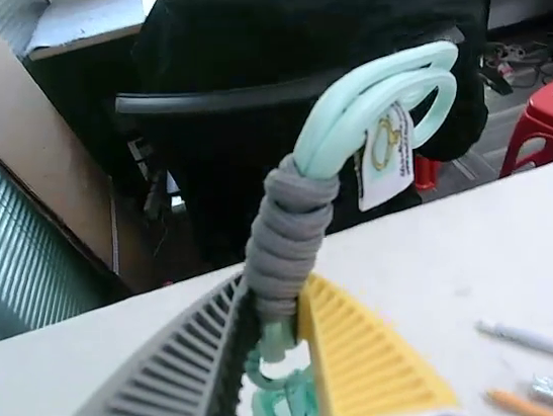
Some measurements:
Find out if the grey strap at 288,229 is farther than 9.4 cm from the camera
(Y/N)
Y
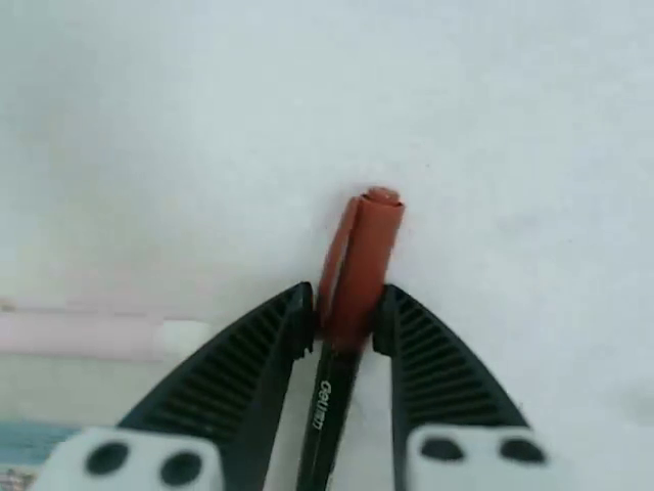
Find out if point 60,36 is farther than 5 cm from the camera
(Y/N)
Y
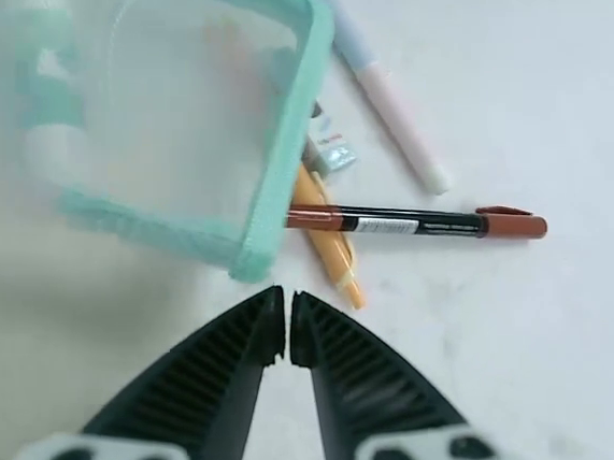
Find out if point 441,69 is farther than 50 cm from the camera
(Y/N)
N
